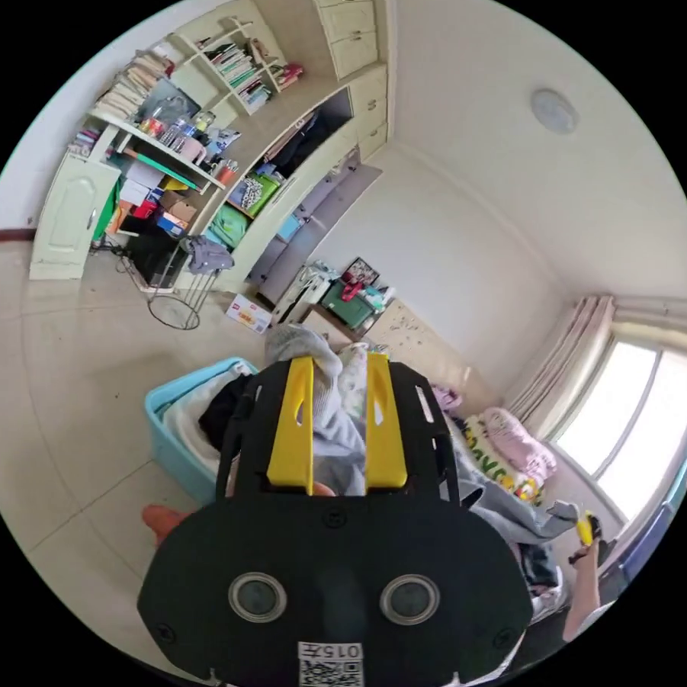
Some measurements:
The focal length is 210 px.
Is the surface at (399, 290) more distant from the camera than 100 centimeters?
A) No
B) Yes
B
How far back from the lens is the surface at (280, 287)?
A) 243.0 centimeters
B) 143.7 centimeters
A
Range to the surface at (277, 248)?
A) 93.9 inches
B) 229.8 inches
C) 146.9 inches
A
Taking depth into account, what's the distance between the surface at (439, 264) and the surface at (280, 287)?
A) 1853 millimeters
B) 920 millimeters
A
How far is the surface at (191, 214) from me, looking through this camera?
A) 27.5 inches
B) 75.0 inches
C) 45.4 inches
C
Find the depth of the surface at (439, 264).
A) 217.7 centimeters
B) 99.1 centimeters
A
